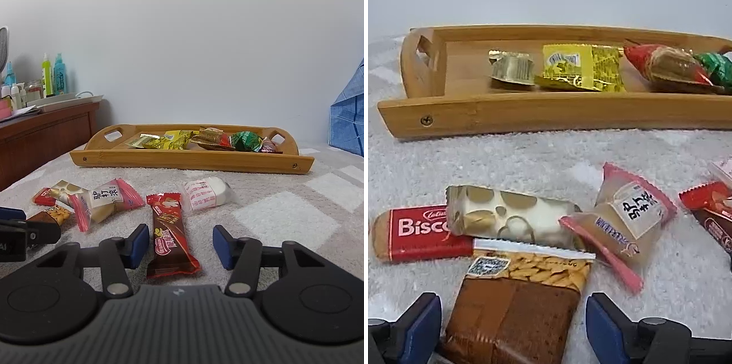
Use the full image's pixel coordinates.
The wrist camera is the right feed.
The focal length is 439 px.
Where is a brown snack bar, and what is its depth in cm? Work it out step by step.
Location: (516, 324)
Edge pixels: (456, 296), (569, 329)
Size in pixels = sqrt((569 - 456)^2 + (329 - 296)^2) = 118 px
True size ≈ 4.2 cm
Distance = focal length * true size / size in pixels = 439 * 4.2 / 118 = 15.6 cm
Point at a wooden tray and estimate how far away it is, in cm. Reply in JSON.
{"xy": [601, 114], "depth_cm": 29.8}
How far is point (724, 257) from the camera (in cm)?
20.3
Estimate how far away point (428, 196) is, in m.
0.243
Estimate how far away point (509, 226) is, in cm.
19.2
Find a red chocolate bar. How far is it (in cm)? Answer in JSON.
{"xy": [730, 219], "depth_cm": 20.7}
